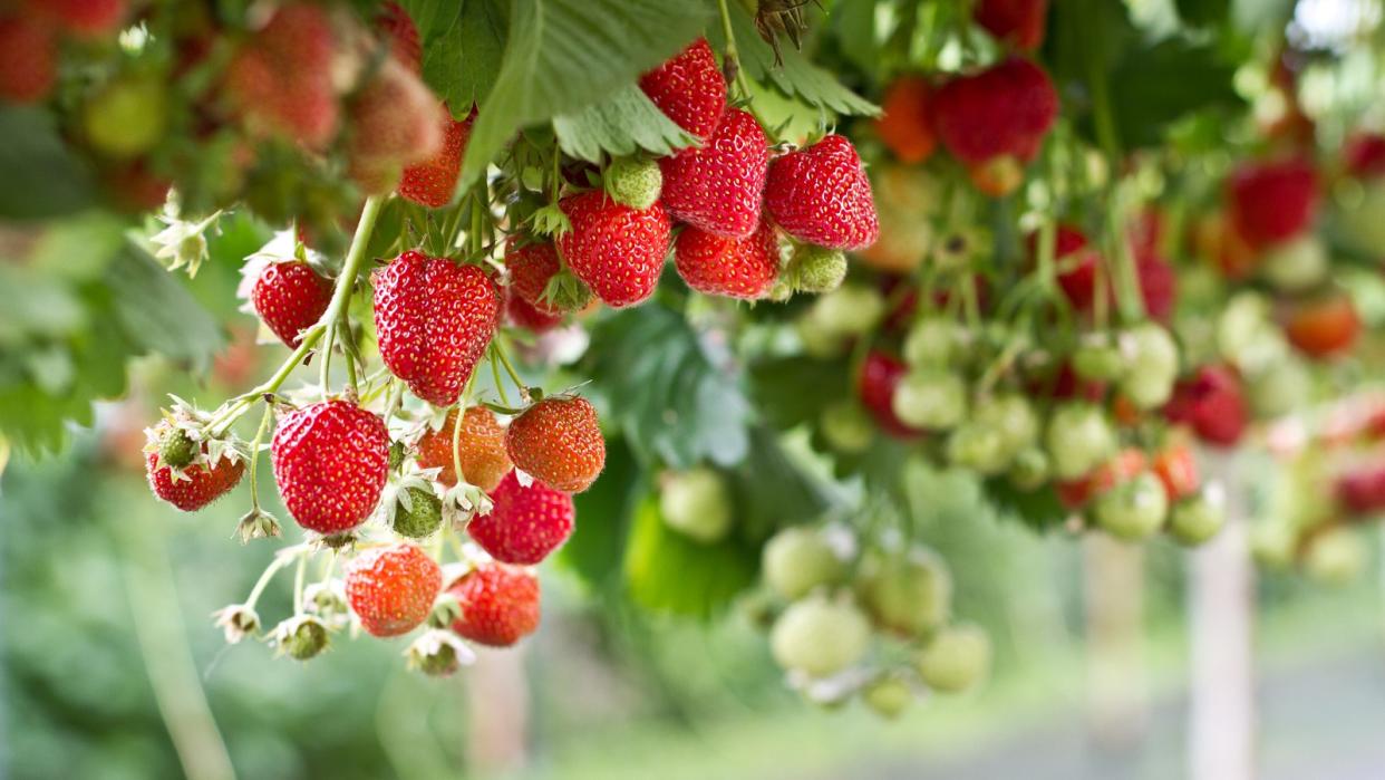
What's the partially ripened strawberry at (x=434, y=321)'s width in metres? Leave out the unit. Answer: 0.031
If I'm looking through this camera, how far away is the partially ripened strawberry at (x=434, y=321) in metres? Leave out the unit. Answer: 0.500
